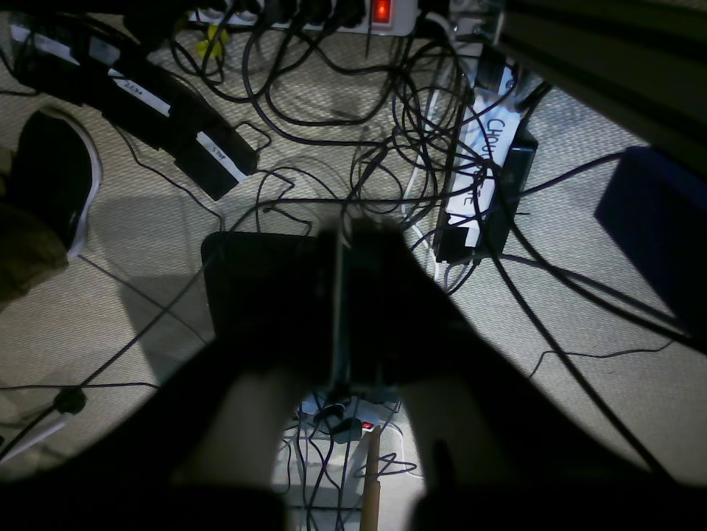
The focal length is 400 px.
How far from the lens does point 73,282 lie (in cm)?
79.4

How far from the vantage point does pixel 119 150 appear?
2.121 feet

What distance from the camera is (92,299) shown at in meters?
0.817

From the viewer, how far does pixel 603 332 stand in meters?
0.863

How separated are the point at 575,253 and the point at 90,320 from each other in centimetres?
99.1

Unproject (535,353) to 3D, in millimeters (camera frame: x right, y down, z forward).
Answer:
(415, 201, 902)

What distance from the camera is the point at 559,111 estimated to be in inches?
23.86

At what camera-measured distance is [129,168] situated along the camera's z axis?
0.661 meters

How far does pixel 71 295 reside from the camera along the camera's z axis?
81.5 cm

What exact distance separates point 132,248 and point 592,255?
860mm

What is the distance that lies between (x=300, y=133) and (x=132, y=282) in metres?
0.457

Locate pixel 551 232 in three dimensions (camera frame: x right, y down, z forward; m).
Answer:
(0.364, -0.060, 0.728)

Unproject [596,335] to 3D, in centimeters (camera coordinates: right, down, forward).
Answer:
(53.6, 15.3, 86.9)

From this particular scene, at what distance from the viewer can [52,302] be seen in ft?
2.728

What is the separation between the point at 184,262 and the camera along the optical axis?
74.8 cm

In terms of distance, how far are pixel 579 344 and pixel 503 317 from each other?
0.198 metres

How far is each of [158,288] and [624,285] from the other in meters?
0.919
